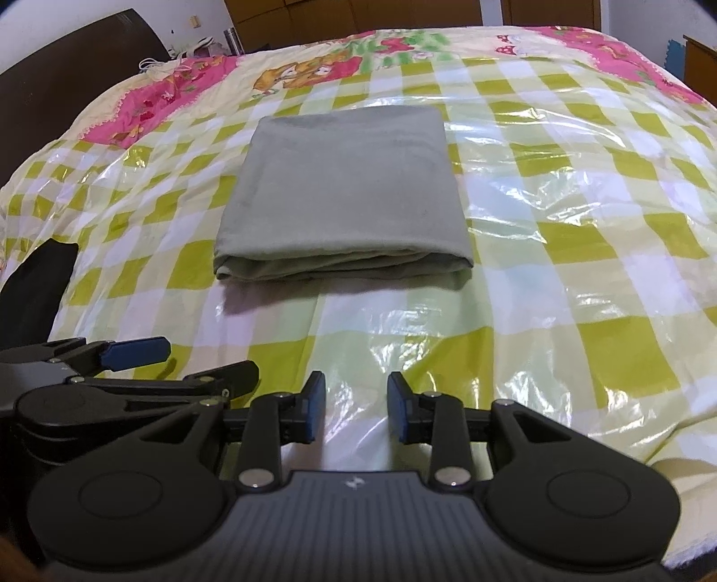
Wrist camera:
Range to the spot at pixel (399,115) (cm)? 32.3 centimeters.
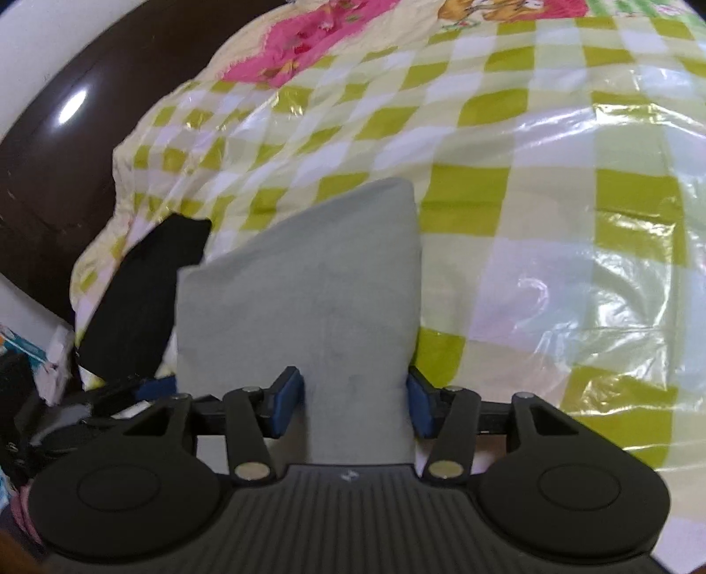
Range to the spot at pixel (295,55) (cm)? 68.2 centimeters.
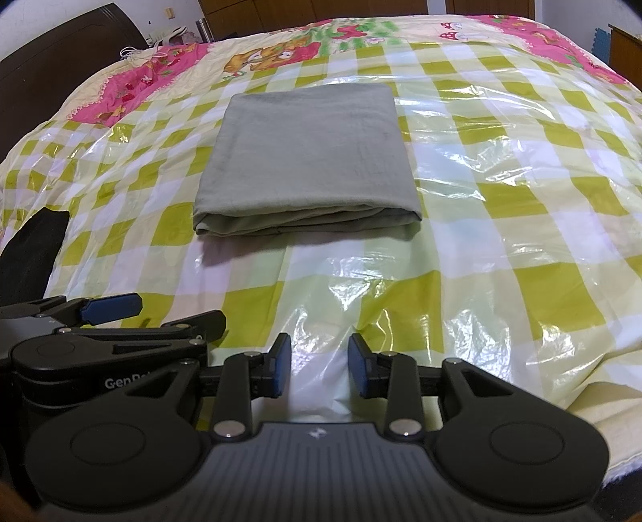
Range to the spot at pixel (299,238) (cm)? 24.4 centimeters.
